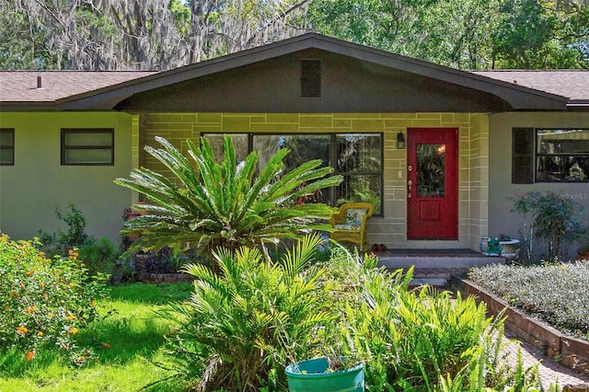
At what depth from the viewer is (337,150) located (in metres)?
11.2

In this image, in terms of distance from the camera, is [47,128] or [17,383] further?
[47,128]

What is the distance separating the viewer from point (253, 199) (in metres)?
5.57

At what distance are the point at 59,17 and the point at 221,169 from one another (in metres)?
17.4

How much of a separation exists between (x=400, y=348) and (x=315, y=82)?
6338 mm

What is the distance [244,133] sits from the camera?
443 inches

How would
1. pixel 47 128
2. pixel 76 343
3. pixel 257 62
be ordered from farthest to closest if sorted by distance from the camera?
pixel 47 128
pixel 257 62
pixel 76 343

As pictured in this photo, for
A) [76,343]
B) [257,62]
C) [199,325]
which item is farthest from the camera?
[257,62]

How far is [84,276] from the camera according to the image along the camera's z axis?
588cm

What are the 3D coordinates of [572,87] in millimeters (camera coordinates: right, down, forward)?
(5034, -1956, 11047)

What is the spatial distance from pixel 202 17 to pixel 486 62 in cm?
1073

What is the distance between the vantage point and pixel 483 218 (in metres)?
10.4

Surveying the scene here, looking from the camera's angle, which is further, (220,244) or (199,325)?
(220,244)

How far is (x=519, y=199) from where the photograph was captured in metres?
10.4

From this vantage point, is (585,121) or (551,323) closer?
(551,323)

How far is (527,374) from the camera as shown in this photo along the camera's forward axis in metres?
3.77

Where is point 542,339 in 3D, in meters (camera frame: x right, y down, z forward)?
(2.20, 1.27, 5.42)

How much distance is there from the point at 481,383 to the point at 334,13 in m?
19.1

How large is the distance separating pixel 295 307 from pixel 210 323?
561 millimetres

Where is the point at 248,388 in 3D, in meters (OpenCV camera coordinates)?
(-0.30, 1.24, 3.93)

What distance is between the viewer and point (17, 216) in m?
11.0

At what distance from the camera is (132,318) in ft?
20.5

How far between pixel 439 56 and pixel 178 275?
14348 millimetres
